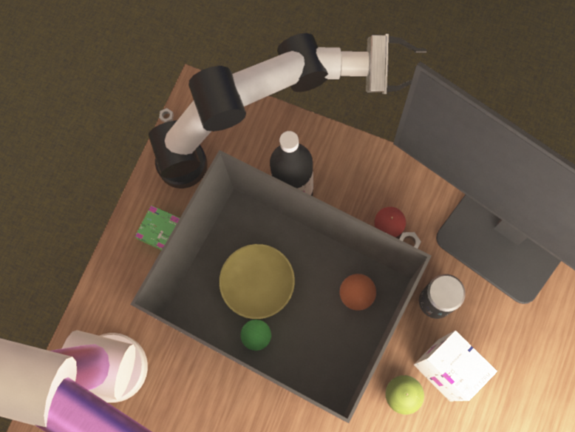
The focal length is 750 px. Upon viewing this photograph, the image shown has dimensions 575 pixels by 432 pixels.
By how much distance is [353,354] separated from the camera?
4.623 feet

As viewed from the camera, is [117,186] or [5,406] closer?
[5,406]

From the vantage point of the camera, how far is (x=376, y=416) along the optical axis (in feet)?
4.538

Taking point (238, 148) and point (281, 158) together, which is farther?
point (238, 148)

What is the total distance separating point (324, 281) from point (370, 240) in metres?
0.167

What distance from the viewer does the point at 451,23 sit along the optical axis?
7.433ft

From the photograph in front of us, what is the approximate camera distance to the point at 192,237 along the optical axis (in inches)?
54.20

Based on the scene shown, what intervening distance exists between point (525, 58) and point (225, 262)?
49.60 inches

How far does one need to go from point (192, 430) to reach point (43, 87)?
1.298 metres

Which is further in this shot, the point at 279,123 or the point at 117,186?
the point at 117,186

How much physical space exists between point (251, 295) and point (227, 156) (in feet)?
0.982

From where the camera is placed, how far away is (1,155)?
221.1cm

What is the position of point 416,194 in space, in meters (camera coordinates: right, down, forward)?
(0.255, -0.042, 1.484)

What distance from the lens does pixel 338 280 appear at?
1444 mm

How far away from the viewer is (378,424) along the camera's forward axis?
1379 mm

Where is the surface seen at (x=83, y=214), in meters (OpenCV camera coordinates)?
(-0.588, -0.003, 2.158)

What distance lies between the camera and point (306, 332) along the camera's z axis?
4.666ft
